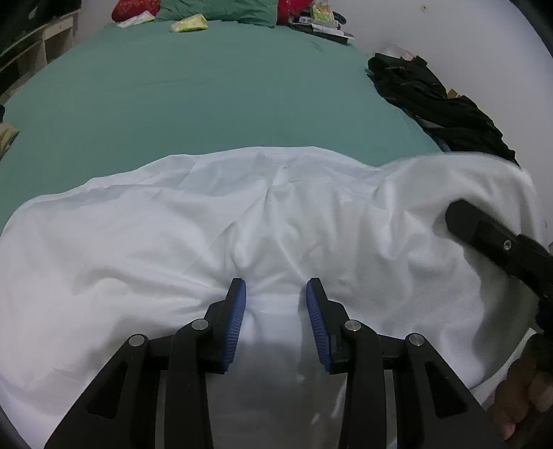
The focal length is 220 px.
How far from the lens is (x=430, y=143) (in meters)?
0.35

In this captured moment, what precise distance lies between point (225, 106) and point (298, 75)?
19.7cm

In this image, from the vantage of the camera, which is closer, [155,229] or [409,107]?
[155,229]

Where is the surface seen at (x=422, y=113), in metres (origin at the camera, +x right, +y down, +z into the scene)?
(0.335, -0.255, 0.369)

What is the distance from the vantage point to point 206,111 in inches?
7.91

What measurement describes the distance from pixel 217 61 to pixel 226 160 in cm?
26.6

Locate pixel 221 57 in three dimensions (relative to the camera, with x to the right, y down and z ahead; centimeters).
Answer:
(-9.9, -30.4, 30.2)

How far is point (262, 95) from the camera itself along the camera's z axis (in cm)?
24.5

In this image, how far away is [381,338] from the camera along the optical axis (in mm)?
70

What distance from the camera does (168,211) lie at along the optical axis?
129 mm

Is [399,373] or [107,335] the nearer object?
[399,373]

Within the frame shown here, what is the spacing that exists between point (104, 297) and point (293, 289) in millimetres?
117

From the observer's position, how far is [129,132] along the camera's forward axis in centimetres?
16.2

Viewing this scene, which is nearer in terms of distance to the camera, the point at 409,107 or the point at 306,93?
the point at 306,93

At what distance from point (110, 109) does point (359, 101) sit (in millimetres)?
392

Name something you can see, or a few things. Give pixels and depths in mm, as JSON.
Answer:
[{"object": "green sheet", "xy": [215, 89], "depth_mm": 231}]

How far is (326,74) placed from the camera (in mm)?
372

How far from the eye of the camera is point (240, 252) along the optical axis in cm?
13.0
